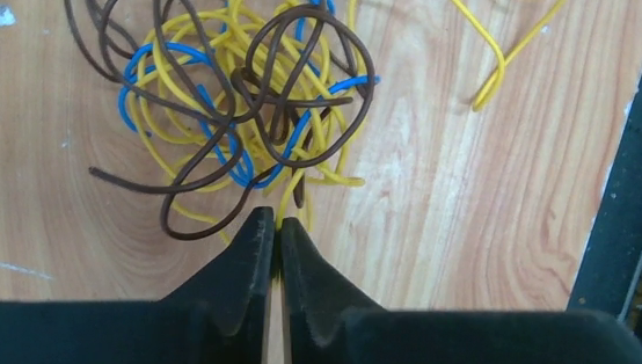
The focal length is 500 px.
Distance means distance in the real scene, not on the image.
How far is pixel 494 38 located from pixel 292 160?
85mm

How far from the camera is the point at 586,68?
182 millimetres

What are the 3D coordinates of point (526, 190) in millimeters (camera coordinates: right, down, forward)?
(76, 3, 192)

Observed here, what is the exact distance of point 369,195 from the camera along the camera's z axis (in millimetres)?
187

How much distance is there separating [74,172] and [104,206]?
1.7 cm

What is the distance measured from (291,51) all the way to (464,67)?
0.214 feet

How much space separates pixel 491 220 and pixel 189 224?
11.3 cm

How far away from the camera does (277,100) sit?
0.14m

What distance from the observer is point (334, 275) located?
100 mm

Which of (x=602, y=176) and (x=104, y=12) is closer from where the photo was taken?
(x=104, y=12)

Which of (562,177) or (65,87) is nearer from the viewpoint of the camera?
(65,87)

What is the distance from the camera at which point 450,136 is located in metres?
0.18

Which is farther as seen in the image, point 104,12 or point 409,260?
point 409,260

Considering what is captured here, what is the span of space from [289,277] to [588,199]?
0.470 ft

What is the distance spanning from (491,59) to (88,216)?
157mm

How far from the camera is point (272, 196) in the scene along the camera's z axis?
184mm

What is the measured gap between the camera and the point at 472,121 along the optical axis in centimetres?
18.3

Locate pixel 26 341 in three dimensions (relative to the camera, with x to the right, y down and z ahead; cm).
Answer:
(-2.0, 1.1, 3.2)

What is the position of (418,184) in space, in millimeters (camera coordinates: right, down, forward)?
(36, 1, 188)

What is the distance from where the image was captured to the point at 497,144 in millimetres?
186

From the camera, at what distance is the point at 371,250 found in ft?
0.63
